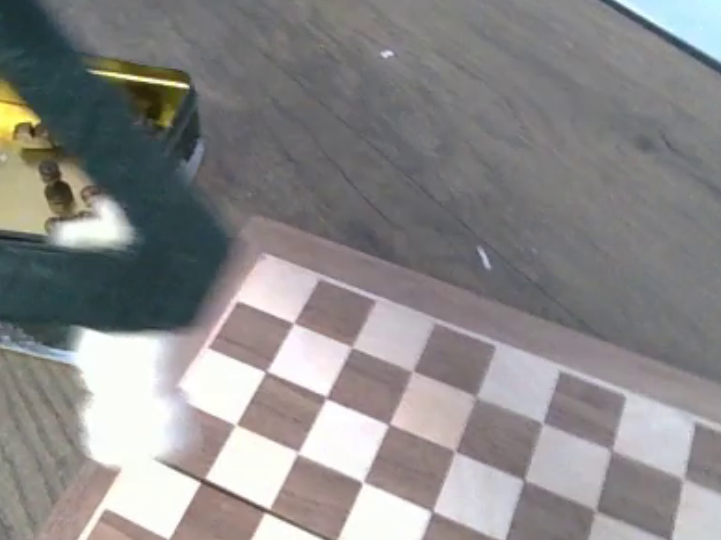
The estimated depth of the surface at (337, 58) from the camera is fifty-one centimetres.
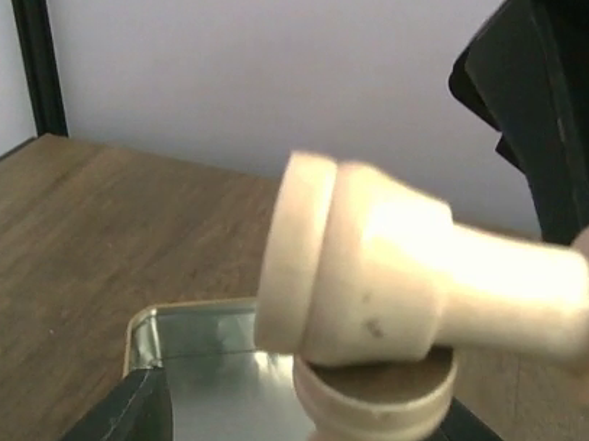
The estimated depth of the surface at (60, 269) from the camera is forty-nine centimetres.
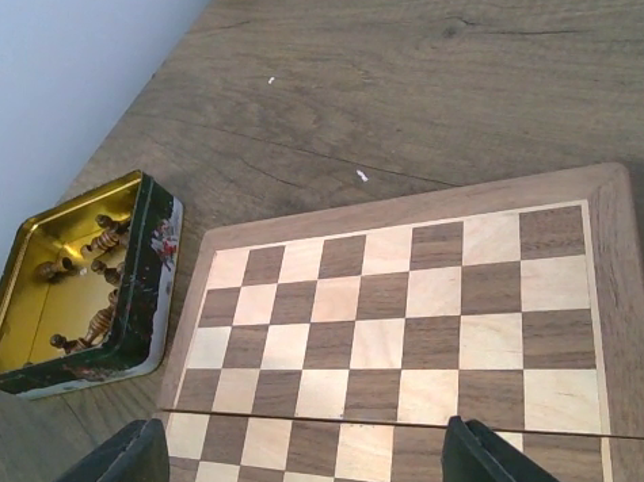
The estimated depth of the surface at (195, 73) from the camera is sixty-one centimetres.
